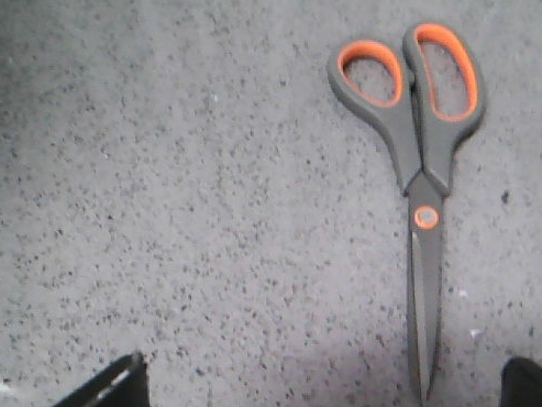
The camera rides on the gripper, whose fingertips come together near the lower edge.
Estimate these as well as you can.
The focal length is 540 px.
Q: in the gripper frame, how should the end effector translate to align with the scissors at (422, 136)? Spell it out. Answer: Right: five centimetres and up: three centimetres.
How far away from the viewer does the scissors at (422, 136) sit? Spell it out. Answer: Twenty-six centimetres.
